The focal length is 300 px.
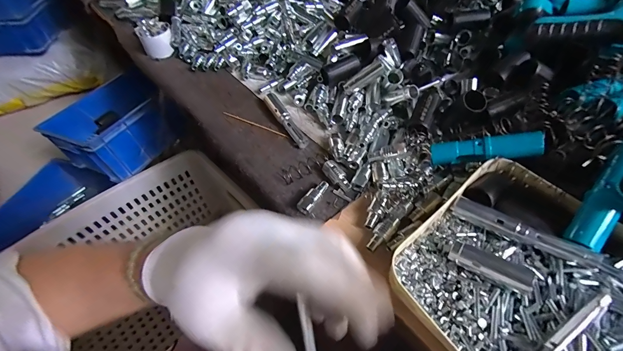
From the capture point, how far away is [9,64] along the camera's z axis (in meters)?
1.472

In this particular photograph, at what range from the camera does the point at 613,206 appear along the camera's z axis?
0.947 feet

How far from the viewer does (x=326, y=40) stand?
592 mm

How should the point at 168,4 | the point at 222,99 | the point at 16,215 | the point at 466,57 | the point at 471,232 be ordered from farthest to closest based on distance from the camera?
the point at 16,215 → the point at 168,4 → the point at 222,99 → the point at 466,57 → the point at 471,232

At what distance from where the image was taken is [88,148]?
0.739 m

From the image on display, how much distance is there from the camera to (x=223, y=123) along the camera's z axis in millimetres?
523

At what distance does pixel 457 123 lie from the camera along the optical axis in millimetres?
434

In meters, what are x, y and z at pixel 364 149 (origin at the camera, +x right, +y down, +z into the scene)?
(0.077, -0.038, 0.441)

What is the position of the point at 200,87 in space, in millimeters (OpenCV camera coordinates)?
(-220, -175, 600)

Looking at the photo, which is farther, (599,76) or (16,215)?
(16,215)

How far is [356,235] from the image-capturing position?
1.200 ft

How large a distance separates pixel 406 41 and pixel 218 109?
14.32 inches

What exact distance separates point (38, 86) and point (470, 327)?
79.39 inches

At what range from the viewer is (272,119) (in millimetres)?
522

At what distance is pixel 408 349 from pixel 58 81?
75.61 inches

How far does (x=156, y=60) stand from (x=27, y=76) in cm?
131.9

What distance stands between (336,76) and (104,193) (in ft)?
2.173

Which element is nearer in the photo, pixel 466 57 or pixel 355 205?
pixel 355 205

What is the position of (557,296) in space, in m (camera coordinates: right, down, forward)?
(0.219, 0.108, 0.268)

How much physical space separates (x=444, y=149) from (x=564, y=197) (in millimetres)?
135

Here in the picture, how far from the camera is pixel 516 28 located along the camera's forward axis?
0.449 metres

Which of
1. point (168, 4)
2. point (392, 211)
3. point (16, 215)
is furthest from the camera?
point (16, 215)

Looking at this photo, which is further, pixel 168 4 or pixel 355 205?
pixel 168 4
